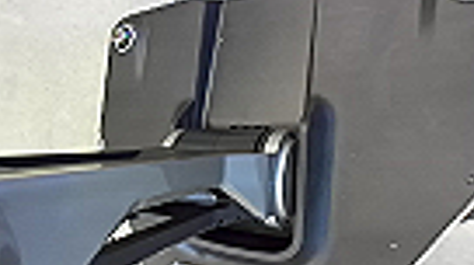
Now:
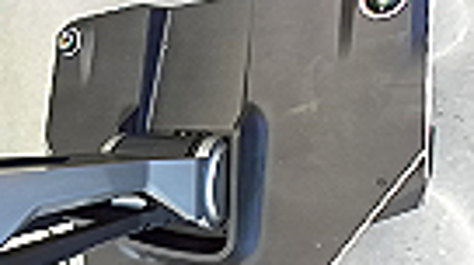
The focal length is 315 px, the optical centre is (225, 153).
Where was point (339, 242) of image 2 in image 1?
[422, 243]
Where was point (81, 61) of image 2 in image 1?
[135, 57]
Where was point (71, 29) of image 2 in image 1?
[123, 26]
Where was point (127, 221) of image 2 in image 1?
[203, 217]
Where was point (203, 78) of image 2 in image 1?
[262, 71]
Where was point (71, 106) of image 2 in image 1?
[126, 102]
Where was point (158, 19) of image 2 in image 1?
[213, 11]
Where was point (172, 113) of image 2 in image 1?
[229, 107]
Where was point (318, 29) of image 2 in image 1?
[395, 14]
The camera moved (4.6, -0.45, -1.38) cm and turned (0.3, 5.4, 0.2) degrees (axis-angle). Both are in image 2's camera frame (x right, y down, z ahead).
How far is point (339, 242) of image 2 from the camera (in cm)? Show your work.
Match in image 1: (422, 243)
Lens distortion: small
Without the rotation = (422, 243) rotated by (-0.3, -5.4, -0.2) degrees = (383, 239)
Disparity in x = 383 − 339 = 44 px
Pixels from centre = 383 − 225 = 158 px
Depth = (focal length × move right − pixels from centre × move ahead) ÷ disparity = (315 × 4.6 − 158 × (-1.38)) ÷ 44 = (1449 − (-218.04)) ÷ 44 = 1667.04 ÷ 44 = 37.9 cm
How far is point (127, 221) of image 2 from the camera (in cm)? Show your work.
Match in image 1: (203, 217)
Lens distortion: small
Without the rotation = (203, 217) rotated by (-0.3, -5.4, -0.2) degrees = (173, 220)
Disparity in x = 173 − 127 = 46 px
Pixels from centre = 173 − 225 = -52 px
Depth = (focal length × move right − pixels from centre × move ahead) ÷ disparity = (315 × 4.6 − (-52) × (-1.38)) ÷ 46 = (1449 − 71.76) ÷ 46 = 1377.24 ÷ 46 = 29.9 cm
